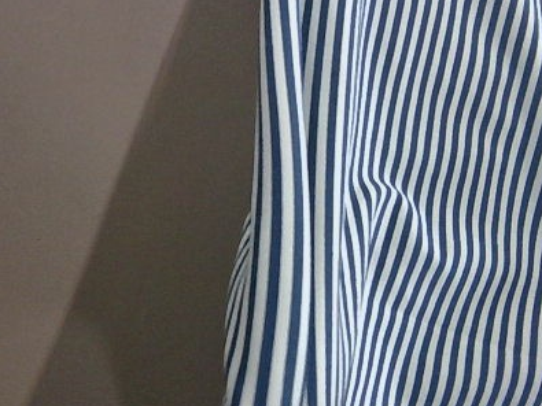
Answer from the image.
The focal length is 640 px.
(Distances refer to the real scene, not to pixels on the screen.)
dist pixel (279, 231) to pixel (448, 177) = 0.125 m
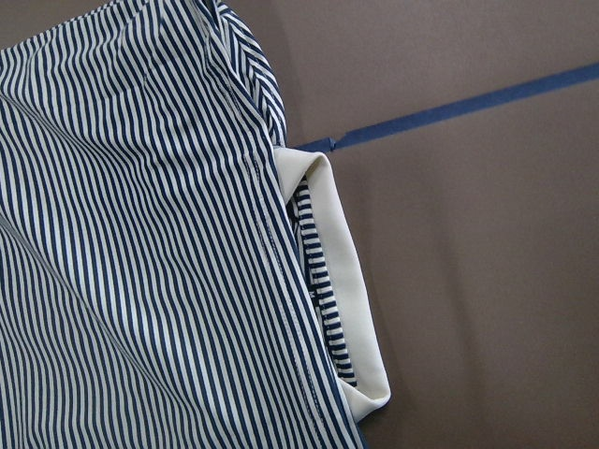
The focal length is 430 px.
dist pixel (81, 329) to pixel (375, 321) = 0.206 m
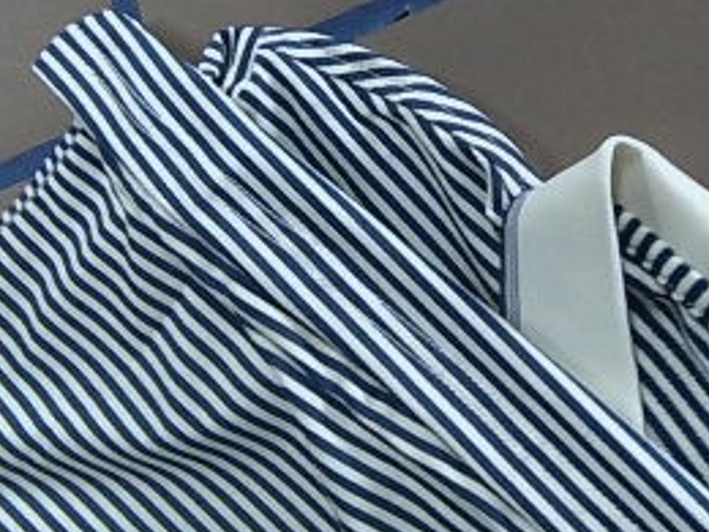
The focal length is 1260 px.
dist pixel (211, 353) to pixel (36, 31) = 0.153 m
